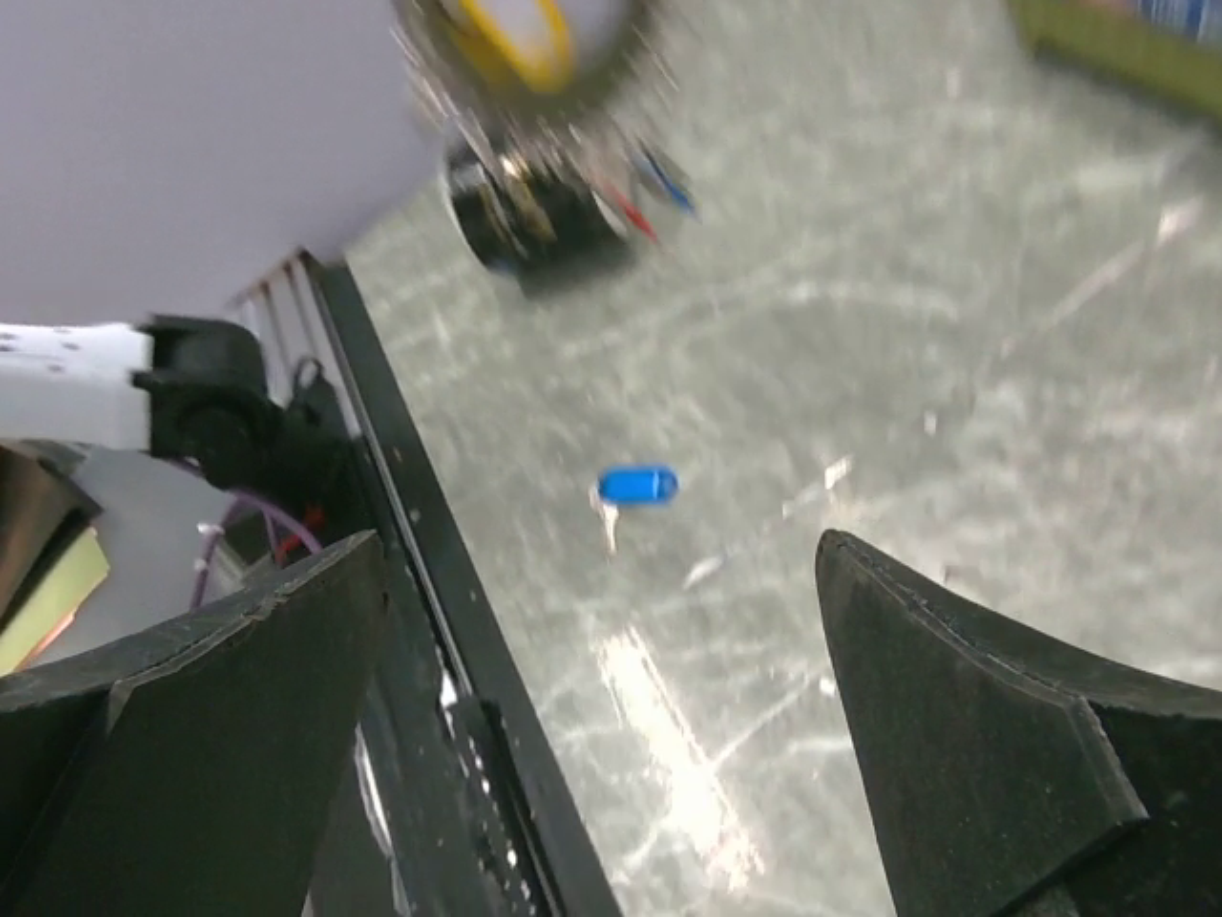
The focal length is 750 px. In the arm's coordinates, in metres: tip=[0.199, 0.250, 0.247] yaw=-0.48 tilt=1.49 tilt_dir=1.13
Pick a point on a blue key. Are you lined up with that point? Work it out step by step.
Blue key: at (634, 486)
Spot straight below the gripper: (834, 776)
Gap right in the picture ≈ -0.088 m
Gap up in the picture ≈ 0.162 m
Picture right, in the arm's axes = (cos(yaw), sin(yaw)) = (cos(-0.48), sin(-0.48)) = (0.887, -0.462)
Picture up, in the arm's axes = (-sin(yaw), cos(yaw)) = (0.462, 0.887)
Move = gap right × picture right + gap up × picture up = -0.088 × (0.887, -0.462) + 0.162 × (0.462, 0.887) = (-0.003, 0.184) m
New position = tip + move = (0.199, 0.250) + (-0.003, 0.184) = (0.196, 0.434) m
Distance to move = √((-0.003)² + 0.184²) = 0.184 m
Lined up (within 0.02 m)? 0.184 ≥ 0.02, so no
